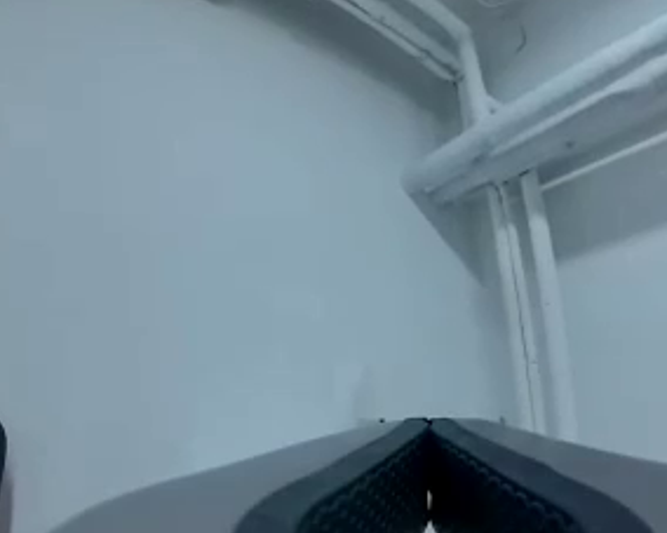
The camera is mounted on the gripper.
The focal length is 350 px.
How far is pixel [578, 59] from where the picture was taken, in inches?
roughly 46.9 inches
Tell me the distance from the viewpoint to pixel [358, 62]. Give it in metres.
roughly 1.719 metres
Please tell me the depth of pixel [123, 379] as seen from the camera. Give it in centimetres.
roughly 92.0 centimetres
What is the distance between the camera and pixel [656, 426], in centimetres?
roughly 93.2 centimetres
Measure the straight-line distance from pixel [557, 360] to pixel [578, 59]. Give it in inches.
roughly 53.1 inches
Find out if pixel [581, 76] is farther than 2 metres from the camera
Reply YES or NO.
NO
